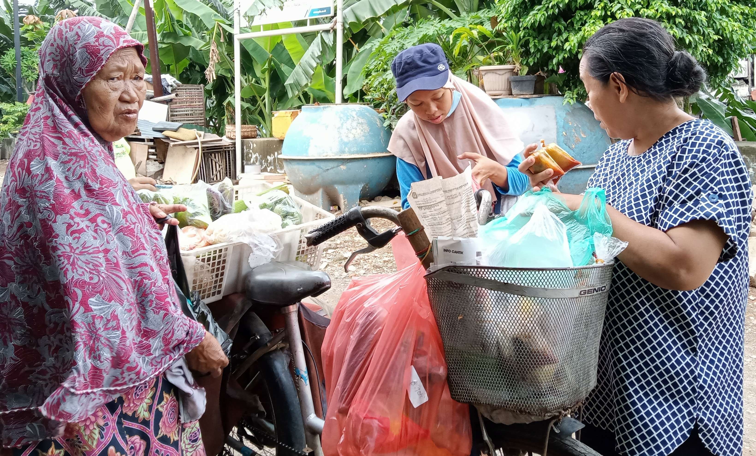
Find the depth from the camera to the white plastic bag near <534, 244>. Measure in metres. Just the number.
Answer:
1.70
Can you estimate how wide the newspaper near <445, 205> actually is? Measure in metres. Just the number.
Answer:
0.16
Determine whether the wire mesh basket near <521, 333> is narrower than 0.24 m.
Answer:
No
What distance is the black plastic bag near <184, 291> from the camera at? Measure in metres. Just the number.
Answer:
2.21
